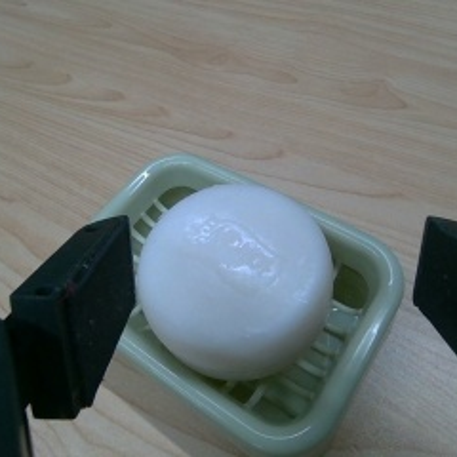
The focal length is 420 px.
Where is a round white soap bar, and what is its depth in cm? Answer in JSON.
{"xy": [235, 280], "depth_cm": 12.8}
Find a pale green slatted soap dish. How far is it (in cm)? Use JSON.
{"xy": [278, 412], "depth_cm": 13.3}
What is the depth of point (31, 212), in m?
0.23
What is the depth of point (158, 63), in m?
0.28
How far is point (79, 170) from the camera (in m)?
0.24
